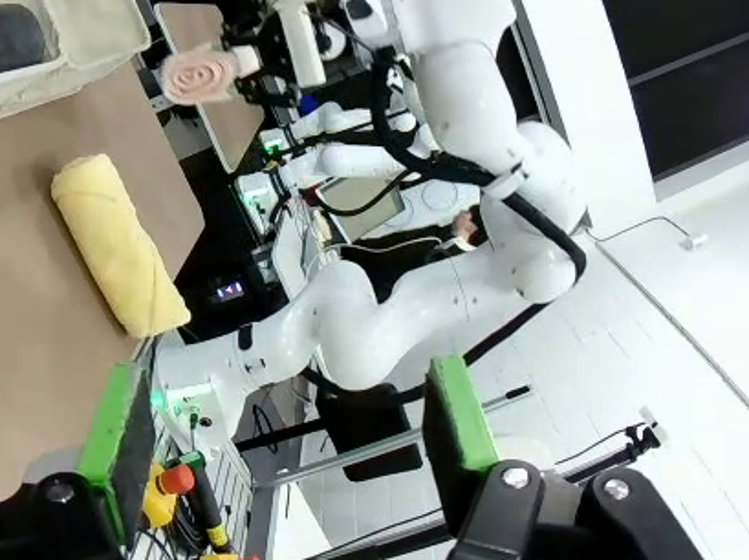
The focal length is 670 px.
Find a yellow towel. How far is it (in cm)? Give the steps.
Pixel: (125, 262)
Edges: (73, 161), (160, 332)
Size in pixels = sqrt((160 - 73)**2 + (332 - 161)**2) = 192 px
Actual size ~ 21.4 cm
Distance from the camera = focal length * actual size / size in pixels = 670 * 21.4 / 192 = 74.7 cm
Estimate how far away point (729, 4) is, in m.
3.780
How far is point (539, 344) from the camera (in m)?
3.634
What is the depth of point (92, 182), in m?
0.696
